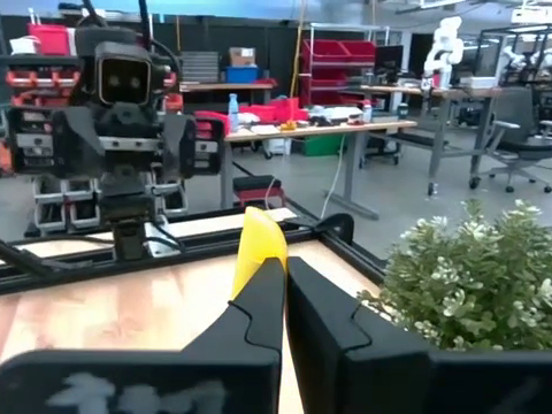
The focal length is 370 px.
closest to cam between the spot at (x=159, y=154) and the spot at (x=194, y=40)?
A) the spot at (x=159, y=154)
B) the spot at (x=194, y=40)
Answer:
A
Depth comparison between the spot at (x=373, y=18) and the spot at (x=183, y=167): which is farther?
A) the spot at (x=373, y=18)
B) the spot at (x=183, y=167)
Answer:
A
What's the extra depth of the spot at (x=331, y=125) beyond the spot at (x=170, y=165)?
A) 241.8 cm
B) 144.5 cm
C) 676.8 cm
D) 404.5 cm
Answer:
A
How far back from the lens is the spot at (x=131, y=227)?
A) 60.8 cm
B) 220.0 cm
C) 115.7 cm
Answer:
A
In the actual world, the spot at (x=373, y=18) is how far from the spot at (x=183, y=167)?
A) 578.2 cm
B) 5829.9 cm
C) 1249.1 cm
D) 2698.5 cm
Answer:
A
